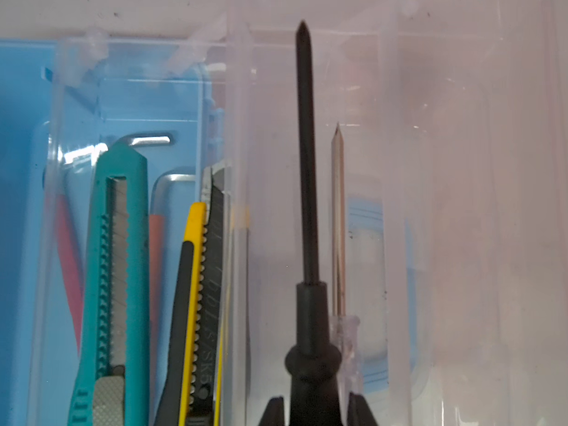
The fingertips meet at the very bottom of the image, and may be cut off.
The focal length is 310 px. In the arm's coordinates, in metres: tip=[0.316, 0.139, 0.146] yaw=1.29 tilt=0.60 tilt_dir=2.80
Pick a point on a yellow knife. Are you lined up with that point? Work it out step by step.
Yellow knife: at (194, 297)
Spot straight below the gripper: (310, 413)
Gap right in the image ≈ -0.051 m
Gap up in the image ≈ 0.031 m
Image right, in the arm's axes = (cos(yaw), sin(yaw)) = (cos(1.29), sin(1.29)) = (0.277, 0.961)
Image up, in the arm's axes = (-sin(yaw), cos(yaw)) = (-0.961, 0.277)
Move = gap right × image right + gap up × image up = -0.051 × (0.277, 0.961) + 0.031 × (-0.961, 0.277) = (-0.044, -0.040) m
Target = tip + move = (0.316, 0.139) + (-0.044, -0.040) = (0.272, 0.099) m
Distance to move = √((-0.044)² + (-0.040)²) = 0.059 m
Lined up (within 0.02 m)? 0.059 ≥ 0.02, so no
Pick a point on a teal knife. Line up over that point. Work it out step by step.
Teal knife: at (113, 269)
Spot straight below the gripper: (310, 413)
Gap right in the image ≈ -0.091 m
Gap up in the image ≈ 0.044 m
Image right, in the arm's axes = (cos(yaw), sin(yaw)) = (cos(1.29), sin(1.29)) = (0.277, 0.961)
Image up, in the arm's axes = (-sin(yaw), cos(yaw)) = (-0.961, 0.277)
Move = gap right × image right + gap up × image up = -0.091 × (0.277, 0.961) + 0.044 × (-0.961, 0.277) = (-0.067, -0.075) m
Target = tip + move = (0.316, 0.139) + (-0.067, -0.075) = (0.249, 0.064) m
Distance to move = √((-0.067)² + (-0.075)²) = 0.101 m
Already lined up (within 0.02 m)? 0.101 ≥ 0.02, so no
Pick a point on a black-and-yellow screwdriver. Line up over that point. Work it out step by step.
Black-and-yellow screwdriver: at (306, 163)
Spot straight below the gripper: (310, 413)
Gap right in the image ≈ -0.001 m
Gap up in the image ≈ 0.069 m
Image right, in the arm's axes = (cos(yaw), sin(yaw)) = (cos(1.29), sin(1.29)) = (0.277, 0.961)
Image up, in the arm's axes = (-sin(yaw), cos(yaw)) = (-0.961, 0.277)
Move = gap right × image right + gap up × image up = -0.001 × (0.277, 0.961) + 0.069 × (-0.961, 0.277) = (-0.067, 0.018) m
Target = tip + move = (0.316, 0.139) + (-0.067, 0.018) = (0.249, 0.157) m
Distance to move = √((-0.067)² + 0.018²) = 0.069 m
Already lined up (within 0.02 m)? 0.069 ≥ 0.02, so no
